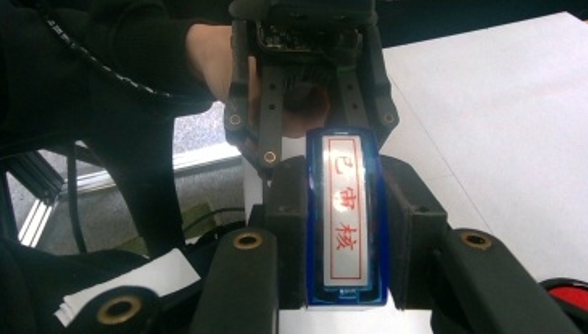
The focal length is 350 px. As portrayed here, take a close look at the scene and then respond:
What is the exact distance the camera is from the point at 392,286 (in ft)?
0.27

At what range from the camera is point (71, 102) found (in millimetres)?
300

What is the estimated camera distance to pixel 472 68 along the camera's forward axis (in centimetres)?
43.2

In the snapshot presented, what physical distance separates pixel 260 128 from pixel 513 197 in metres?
0.26

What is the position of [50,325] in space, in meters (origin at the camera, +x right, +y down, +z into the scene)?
(-0.182, 0.118, 0.269)

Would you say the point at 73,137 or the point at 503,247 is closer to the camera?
the point at 503,247

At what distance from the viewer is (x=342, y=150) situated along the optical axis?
9.2 cm

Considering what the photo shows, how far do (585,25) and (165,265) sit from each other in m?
0.61

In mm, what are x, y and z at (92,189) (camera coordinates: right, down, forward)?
(-796, 89, 1415)

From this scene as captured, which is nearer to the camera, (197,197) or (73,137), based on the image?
(73,137)

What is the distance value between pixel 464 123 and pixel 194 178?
114.5cm

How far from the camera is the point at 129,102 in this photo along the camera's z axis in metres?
0.30

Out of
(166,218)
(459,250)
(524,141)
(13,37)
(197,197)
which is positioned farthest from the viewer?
(197,197)

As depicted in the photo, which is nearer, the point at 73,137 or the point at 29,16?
the point at 29,16

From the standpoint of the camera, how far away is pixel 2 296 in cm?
25.9

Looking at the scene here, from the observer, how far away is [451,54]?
46.1 cm

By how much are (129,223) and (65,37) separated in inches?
44.02

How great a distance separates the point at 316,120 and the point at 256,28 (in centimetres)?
6.5

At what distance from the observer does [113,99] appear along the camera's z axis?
0.989 ft

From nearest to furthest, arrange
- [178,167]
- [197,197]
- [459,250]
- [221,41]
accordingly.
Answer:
[459,250] < [221,41] < [197,197] < [178,167]

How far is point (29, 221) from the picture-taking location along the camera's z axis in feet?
4.34

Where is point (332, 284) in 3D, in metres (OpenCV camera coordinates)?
(0.009, 0.028, 0.082)

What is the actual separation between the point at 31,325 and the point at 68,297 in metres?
0.03
